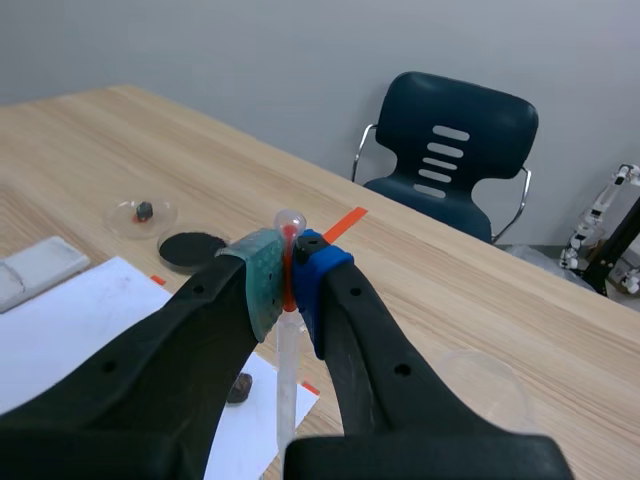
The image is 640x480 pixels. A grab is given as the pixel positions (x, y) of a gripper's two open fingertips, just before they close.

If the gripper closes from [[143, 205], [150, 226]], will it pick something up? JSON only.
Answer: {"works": true}

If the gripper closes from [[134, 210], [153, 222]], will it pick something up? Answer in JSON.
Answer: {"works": true}

